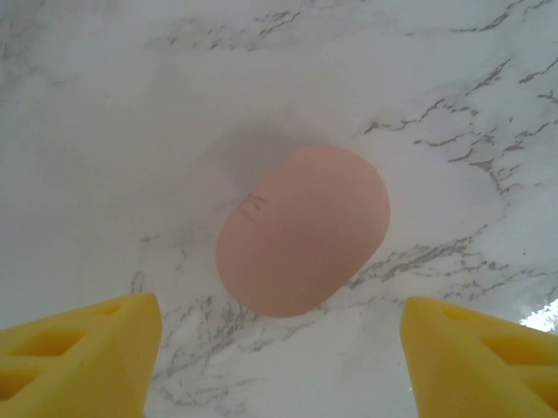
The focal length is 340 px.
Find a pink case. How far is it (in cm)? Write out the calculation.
Position in the image: (302, 231)
Edges: (234, 297), (371, 166)
Size in the image = sqrt((371 - 234)**2 + (297 - 166)**2) = 190 px
Physical size ~ 5.9 cm
Depth = focal length * physical size / size in the image = 340 * 5.9 / 190 = 10.6 cm
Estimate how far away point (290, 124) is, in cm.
12.1
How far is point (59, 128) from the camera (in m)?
0.13
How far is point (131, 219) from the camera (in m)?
0.13
